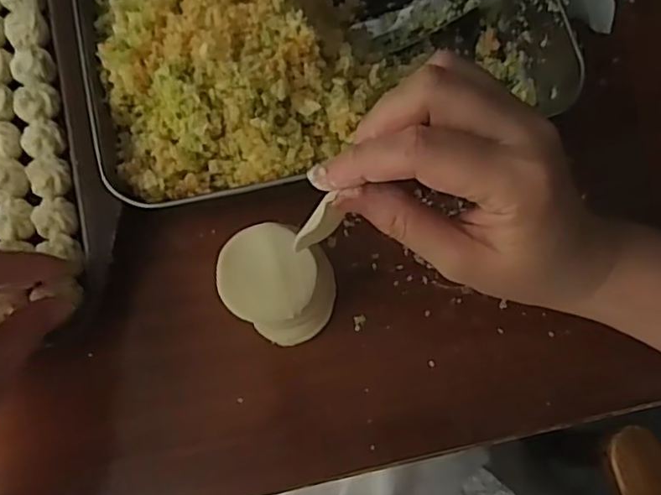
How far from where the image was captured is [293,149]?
1.024ft

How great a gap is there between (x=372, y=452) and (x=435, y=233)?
0.13m

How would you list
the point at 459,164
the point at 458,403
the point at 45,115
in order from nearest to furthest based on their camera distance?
the point at 459,164, the point at 458,403, the point at 45,115

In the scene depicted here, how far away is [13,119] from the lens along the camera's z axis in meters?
0.37

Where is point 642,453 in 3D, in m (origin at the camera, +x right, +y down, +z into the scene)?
(0.237, 0.156, 0.438)

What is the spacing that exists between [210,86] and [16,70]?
0.14 meters

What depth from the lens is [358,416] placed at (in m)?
0.31

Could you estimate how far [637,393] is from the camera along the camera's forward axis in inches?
12.06

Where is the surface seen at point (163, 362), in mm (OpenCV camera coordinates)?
(-88, 63, 335)

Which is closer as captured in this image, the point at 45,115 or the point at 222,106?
the point at 222,106

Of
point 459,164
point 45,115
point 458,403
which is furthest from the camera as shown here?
point 45,115

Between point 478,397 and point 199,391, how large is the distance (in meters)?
0.15

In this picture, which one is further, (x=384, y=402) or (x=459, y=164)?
(x=384, y=402)

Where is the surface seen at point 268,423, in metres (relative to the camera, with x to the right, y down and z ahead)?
(-0.031, 0.092, 0.315)

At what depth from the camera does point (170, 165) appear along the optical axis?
12.70 inches

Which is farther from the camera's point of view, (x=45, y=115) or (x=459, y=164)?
(x=45, y=115)

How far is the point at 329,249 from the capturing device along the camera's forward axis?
0.34m

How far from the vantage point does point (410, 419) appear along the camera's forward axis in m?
0.31

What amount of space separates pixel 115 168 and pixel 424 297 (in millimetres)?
174

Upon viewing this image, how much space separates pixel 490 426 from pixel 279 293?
0.13 meters

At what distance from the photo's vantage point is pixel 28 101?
0.37m

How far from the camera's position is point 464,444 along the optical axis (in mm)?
307

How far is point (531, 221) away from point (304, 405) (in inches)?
6.08
